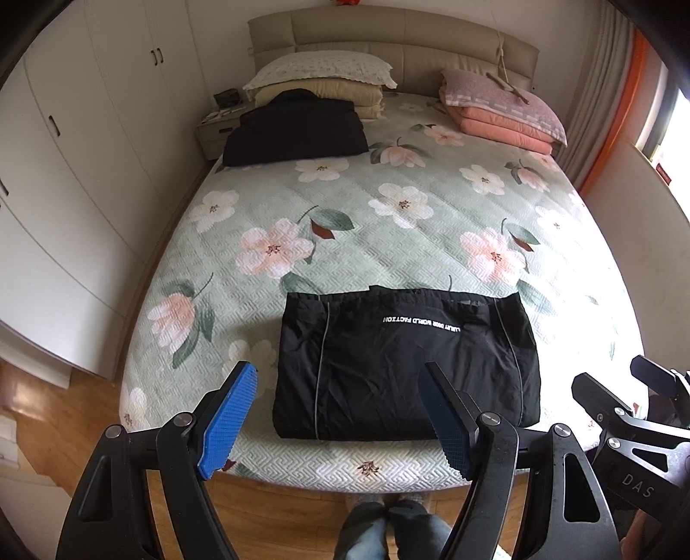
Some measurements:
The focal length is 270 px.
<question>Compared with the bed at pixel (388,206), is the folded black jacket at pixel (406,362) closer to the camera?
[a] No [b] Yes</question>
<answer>[b]</answer>
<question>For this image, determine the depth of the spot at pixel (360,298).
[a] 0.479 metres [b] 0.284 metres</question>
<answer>[a]</answer>
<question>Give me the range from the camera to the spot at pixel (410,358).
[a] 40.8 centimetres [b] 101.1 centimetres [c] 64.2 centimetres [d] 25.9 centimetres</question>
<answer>[a]</answer>
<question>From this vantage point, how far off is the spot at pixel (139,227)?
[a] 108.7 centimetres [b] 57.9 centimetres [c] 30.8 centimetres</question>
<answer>[a]</answer>
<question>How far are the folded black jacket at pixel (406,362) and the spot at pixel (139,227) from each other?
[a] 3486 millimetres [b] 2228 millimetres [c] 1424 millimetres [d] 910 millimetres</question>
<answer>[c]</answer>
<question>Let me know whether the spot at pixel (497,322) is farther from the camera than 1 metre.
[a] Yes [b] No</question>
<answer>[b]</answer>
